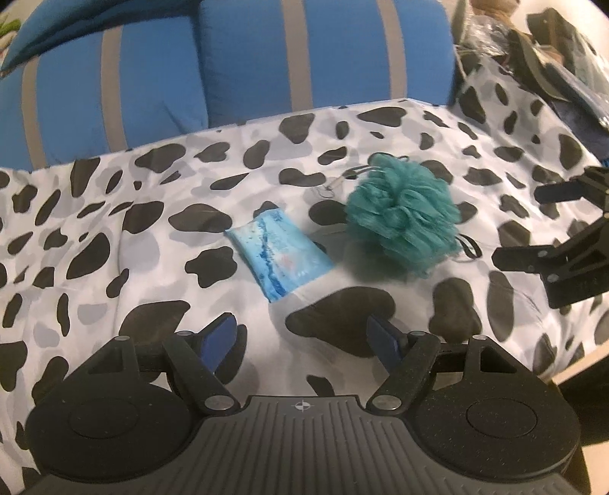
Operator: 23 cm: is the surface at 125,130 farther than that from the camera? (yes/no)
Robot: yes
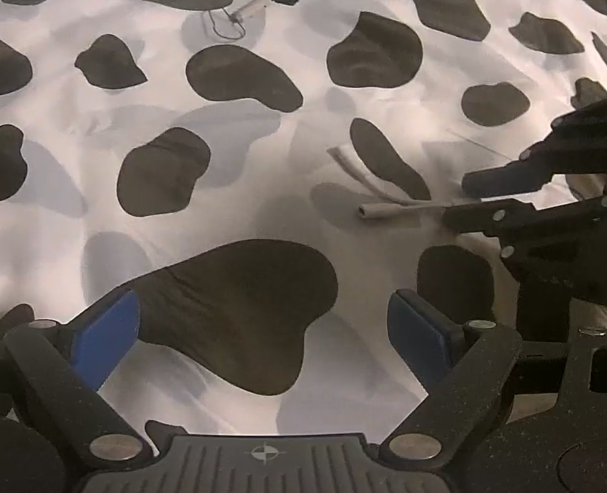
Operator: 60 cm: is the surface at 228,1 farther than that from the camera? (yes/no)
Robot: no
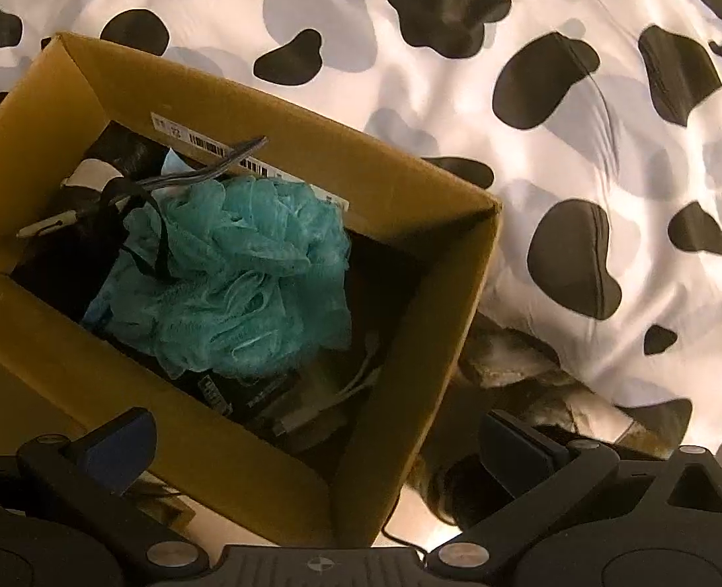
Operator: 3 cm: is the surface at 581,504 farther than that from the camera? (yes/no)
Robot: yes
